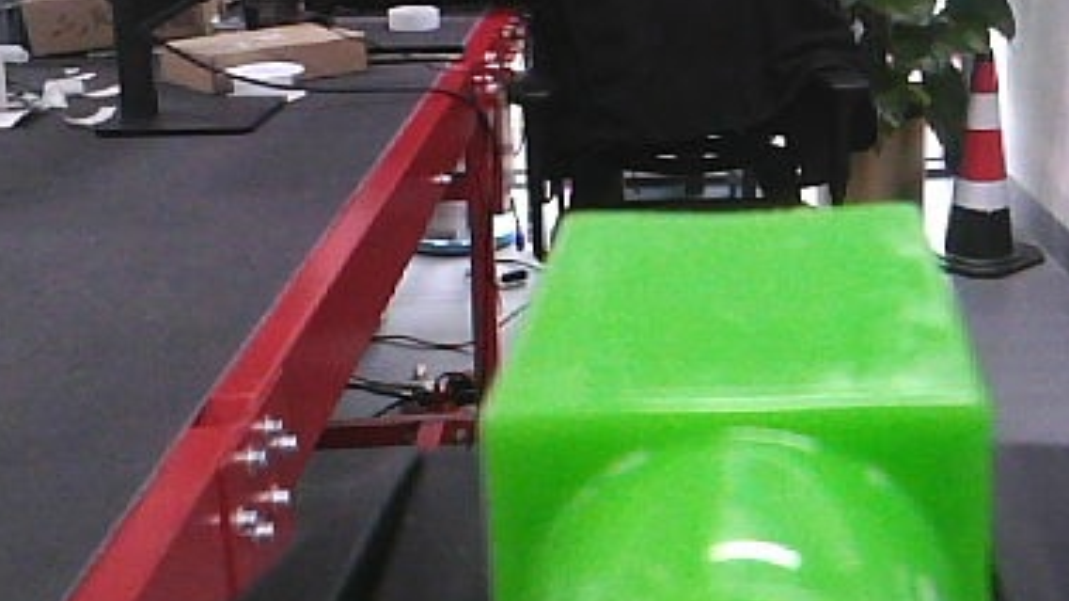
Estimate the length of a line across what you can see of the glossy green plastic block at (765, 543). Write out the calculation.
Real span ~ 3.1 cm
Endpoints: (492, 543), (988, 543)
Span in pixels = 988 - 492 = 496 px
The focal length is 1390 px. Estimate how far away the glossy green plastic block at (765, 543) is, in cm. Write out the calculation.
Distance = focal length * real span / span in pixels = 1390 * 3.1 / 496 = 8.7 cm
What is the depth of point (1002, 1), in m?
3.329
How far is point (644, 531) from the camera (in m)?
0.081
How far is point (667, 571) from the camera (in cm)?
7.8
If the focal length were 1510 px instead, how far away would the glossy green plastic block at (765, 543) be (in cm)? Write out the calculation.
Distance = focal length * real span / span in pixels = 1510 * 3.1 / 496 = 9.4 cm
